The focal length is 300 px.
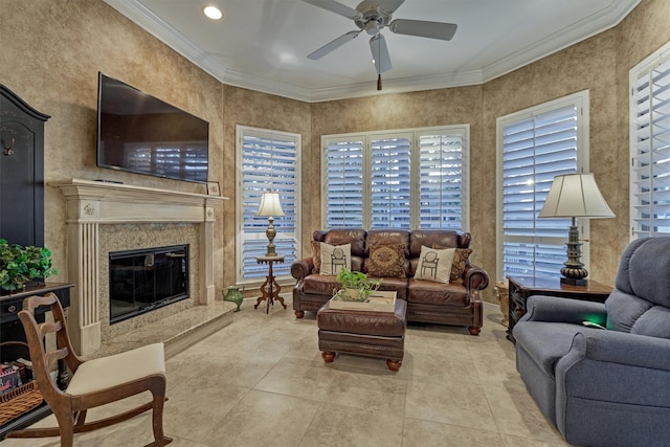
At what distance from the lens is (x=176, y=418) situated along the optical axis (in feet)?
6.25

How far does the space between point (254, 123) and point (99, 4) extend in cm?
209

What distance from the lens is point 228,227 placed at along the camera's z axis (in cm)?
434

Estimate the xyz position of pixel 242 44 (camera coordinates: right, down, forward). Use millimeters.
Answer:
(-1094, -2114, 3570)

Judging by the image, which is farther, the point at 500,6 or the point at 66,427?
the point at 500,6

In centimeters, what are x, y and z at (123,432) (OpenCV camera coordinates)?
(-124, 122, 177)

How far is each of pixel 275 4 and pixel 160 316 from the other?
3.35 meters

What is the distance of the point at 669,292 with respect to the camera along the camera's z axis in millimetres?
1744

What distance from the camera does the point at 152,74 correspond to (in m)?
3.21

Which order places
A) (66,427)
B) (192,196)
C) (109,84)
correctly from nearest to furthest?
(66,427) → (109,84) → (192,196)

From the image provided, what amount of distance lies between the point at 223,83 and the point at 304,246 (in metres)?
2.67

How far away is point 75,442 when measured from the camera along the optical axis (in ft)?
5.56

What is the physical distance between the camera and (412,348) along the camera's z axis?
293cm

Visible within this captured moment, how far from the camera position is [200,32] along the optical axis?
11.0 feet

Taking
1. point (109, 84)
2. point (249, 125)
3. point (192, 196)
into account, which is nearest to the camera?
point (109, 84)

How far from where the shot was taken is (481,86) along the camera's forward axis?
4230 millimetres

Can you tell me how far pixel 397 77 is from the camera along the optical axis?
14.5 ft

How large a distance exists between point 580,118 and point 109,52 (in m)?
4.70

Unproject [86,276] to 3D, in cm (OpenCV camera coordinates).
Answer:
(-200, 43, 243)

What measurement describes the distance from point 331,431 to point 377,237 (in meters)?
2.66

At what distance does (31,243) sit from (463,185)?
4.58 metres

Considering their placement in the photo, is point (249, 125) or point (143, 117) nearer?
point (143, 117)

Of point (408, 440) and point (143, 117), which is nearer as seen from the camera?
point (408, 440)
